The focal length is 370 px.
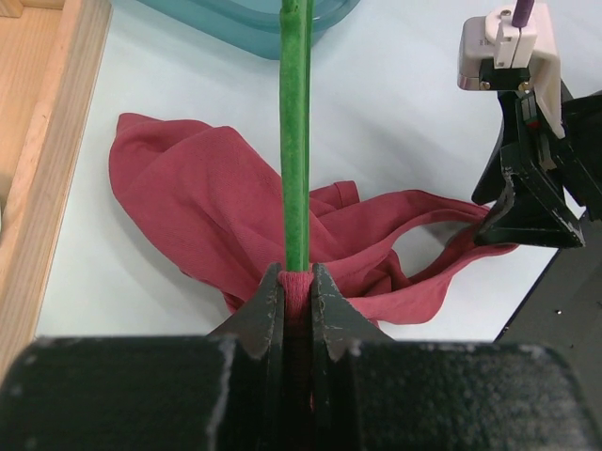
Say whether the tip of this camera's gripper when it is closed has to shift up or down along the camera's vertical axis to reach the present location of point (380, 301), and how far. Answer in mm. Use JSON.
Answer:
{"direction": "down", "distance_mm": 41}

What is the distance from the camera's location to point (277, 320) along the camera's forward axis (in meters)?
0.09

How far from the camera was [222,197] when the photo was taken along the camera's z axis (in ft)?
1.00

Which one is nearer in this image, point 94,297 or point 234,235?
point 234,235

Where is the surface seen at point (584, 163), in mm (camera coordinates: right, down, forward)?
(166, -38, 215)

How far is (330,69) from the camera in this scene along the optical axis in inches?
16.46

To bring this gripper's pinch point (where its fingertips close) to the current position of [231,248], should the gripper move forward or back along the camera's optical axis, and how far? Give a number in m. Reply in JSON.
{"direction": "forward", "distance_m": 0.165}

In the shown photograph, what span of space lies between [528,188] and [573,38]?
354mm

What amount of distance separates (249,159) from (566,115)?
0.23 metres

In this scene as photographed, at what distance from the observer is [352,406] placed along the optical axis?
0.03m

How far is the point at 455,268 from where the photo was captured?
1.061 ft

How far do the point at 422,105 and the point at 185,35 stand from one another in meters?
0.28

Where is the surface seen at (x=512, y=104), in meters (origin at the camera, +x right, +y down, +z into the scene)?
(0.134, -0.080, 0.235)

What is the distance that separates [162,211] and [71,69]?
0.18 metres

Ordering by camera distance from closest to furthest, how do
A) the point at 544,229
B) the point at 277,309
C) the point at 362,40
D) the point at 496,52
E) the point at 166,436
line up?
the point at 166,436
the point at 277,309
the point at 496,52
the point at 544,229
the point at 362,40

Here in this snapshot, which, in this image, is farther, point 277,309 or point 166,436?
point 277,309

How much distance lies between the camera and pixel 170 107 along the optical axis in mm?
393

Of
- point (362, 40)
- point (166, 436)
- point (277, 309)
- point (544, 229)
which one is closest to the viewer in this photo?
point (166, 436)

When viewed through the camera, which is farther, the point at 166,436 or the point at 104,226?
the point at 104,226

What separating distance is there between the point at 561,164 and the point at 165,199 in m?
0.29

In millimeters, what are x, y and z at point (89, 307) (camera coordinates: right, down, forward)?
(-196, 73, 333)

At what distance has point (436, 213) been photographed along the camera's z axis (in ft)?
1.17

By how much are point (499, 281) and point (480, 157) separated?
0.444 ft

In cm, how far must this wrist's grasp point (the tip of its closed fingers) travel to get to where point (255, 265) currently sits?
16.6

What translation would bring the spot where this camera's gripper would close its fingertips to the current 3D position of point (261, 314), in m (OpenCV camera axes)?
(-0.009, 0.004, -0.057)

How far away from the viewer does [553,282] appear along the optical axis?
0.37 m

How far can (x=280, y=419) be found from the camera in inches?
2.65
